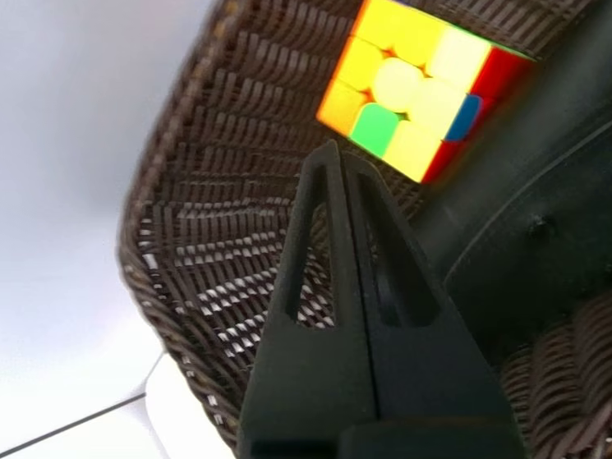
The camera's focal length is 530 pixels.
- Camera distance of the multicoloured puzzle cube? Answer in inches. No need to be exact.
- 7 inches
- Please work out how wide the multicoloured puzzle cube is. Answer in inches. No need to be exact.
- 2 inches
